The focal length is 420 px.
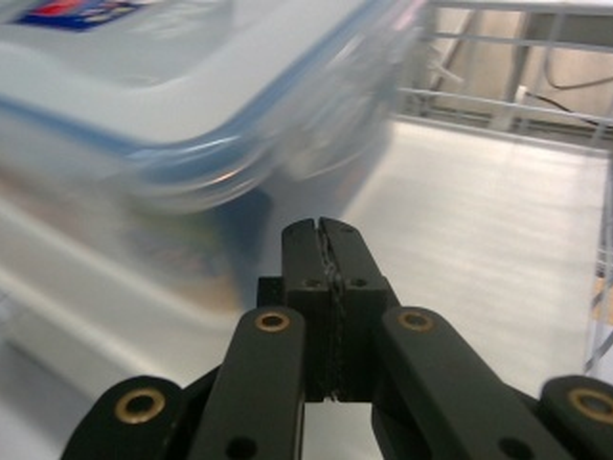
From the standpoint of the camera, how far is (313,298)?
3.23 inches

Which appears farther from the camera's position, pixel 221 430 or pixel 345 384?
pixel 345 384

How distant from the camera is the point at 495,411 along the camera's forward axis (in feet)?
0.175

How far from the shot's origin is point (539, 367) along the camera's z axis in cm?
31.1

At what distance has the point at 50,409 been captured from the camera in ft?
1.048

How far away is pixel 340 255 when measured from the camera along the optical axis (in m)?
0.095

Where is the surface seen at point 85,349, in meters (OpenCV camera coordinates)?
(-0.185, 0.100, 0.336)

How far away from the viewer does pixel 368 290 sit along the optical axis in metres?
0.082

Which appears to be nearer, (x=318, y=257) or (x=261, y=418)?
(x=261, y=418)

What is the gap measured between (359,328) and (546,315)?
31.9 centimetres

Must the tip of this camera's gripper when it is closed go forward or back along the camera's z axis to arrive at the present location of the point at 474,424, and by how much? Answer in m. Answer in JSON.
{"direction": "back", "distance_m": 0.062}

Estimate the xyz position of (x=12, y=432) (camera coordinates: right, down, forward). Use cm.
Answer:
(-23.0, 15.8, 31.0)

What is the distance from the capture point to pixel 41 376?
1.113 feet

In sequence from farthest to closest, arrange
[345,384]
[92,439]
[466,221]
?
1. [466,221]
2. [345,384]
3. [92,439]

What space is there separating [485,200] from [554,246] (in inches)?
2.99

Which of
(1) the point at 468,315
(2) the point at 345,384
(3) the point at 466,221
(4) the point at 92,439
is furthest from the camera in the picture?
(3) the point at 466,221

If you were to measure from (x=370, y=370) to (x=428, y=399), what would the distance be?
0.094 ft

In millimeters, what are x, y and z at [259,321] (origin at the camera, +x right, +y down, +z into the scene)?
(-8, 16, 73)

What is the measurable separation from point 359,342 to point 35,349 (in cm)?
36.2

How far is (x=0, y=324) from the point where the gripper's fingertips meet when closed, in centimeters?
40.3

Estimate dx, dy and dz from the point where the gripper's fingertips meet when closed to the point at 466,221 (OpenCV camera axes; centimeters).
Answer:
(15.3, -1.5, 30.1)

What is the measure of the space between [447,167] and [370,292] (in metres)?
0.417

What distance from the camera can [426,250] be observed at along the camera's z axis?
0.391 m

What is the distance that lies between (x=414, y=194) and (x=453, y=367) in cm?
39.2

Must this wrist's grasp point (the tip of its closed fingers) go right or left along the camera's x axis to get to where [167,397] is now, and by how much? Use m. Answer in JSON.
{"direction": "left", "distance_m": 0.021}

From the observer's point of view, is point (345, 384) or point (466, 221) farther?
point (466, 221)

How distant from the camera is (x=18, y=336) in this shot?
1.154ft
